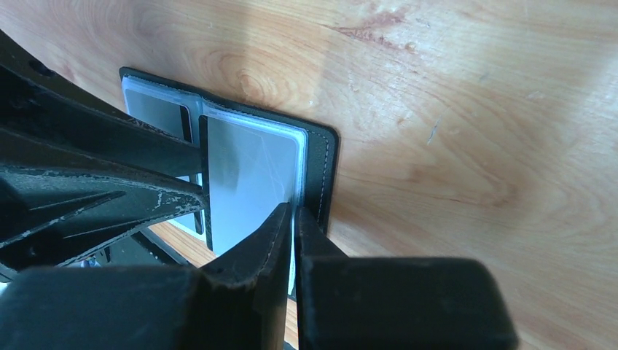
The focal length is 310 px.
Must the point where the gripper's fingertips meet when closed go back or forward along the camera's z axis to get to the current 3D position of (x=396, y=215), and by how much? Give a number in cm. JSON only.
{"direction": "back", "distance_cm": 2.4}

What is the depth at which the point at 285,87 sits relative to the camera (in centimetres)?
13.2

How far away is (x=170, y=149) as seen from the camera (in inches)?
6.20

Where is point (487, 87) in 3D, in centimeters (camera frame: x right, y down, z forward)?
(5.3, -2.5, 9.0)

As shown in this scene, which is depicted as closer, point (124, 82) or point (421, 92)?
point (421, 92)

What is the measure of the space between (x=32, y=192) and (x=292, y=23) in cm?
11.8

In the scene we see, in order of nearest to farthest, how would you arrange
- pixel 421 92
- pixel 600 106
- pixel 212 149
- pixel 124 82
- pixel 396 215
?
pixel 600 106
pixel 421 92
pixel 396 215
pixel 212 149
pixel 124 82

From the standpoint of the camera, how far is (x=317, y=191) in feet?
0.447

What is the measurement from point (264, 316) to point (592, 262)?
0.097 meters

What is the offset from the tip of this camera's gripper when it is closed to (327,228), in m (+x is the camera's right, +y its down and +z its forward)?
(0.016, 0.008, 0.000)

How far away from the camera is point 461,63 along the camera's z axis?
9.2 cm

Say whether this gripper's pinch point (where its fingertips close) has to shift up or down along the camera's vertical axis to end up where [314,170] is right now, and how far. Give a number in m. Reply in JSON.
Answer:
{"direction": "up", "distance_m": 0.019}

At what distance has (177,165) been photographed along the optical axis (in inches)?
6.48

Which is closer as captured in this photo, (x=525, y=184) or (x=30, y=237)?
(x=525, y=184)

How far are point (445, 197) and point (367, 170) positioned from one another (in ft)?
0.100

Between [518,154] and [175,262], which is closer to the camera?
[518,154]

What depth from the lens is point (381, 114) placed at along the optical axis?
0.368 ft

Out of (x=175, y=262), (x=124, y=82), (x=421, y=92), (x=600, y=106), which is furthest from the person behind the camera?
(x=175, y=262)

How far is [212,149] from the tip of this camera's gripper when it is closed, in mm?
53

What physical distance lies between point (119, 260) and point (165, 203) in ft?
0.903

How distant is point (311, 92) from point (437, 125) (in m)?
0.050

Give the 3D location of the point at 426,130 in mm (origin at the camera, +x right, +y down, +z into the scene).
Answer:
(41, -14, 105)

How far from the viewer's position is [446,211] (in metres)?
0.112

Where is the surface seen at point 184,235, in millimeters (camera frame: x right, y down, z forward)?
(-94, 48, 241)

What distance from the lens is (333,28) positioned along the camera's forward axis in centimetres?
11.0

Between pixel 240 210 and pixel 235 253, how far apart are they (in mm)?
78

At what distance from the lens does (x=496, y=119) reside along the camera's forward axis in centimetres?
9.2
